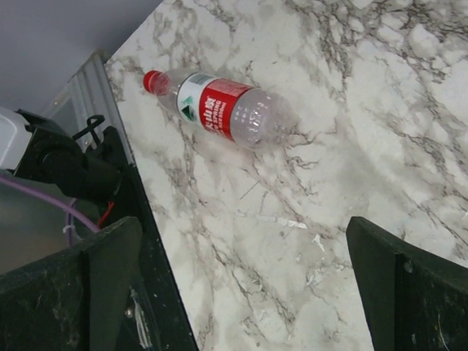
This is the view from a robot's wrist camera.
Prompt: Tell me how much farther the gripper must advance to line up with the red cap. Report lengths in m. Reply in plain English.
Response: Looks like 0.313 metres.

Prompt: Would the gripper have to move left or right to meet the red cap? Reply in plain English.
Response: That's left.

